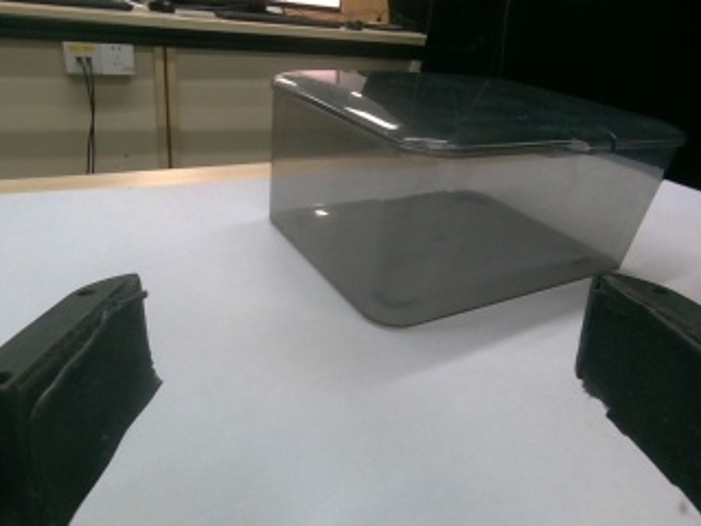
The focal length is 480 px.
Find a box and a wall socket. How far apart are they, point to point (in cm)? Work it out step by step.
Box: at (465, 185), depth ≈ 22.5 cm
Wall socket: at (110, 58), depth ≈ 125.5 cm
Difference across the image ≈ 80.0 cm
Depth difference = 125.5 − 22.5 = 103.0 cm
Distance = √(difference across the image² + depth difference²) = √(80.0² + 103.0²) = 130.4 cm
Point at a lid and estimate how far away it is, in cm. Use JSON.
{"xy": [439, 115], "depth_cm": 24.9}
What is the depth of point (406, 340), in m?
0.250
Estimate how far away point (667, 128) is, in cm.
29.7
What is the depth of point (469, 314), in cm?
27.7
